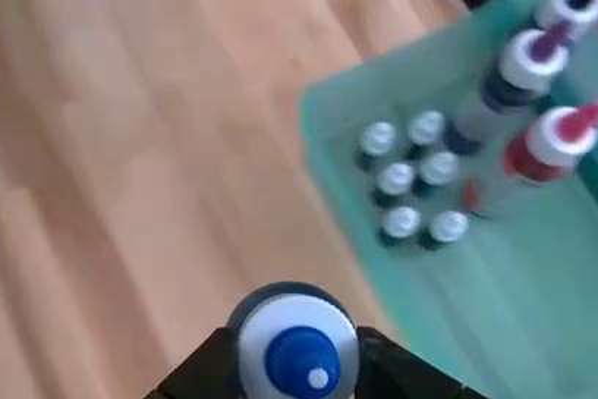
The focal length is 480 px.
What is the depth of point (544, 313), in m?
0.324
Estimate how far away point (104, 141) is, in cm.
35.2
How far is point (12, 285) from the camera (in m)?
0.330
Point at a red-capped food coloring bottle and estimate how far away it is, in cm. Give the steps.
Position in the image: (541, 156)
Endpoints: (521, 134), (555, 177)
Apparent span = sqrt((555 - 521)**2 + (177 - 134)**2) = 55 px
Actual span ~ 3.0 cm
Distance from the camera = focal length * actual span / apparent span = 480 * 3.0 / 55 = 26.2 cm
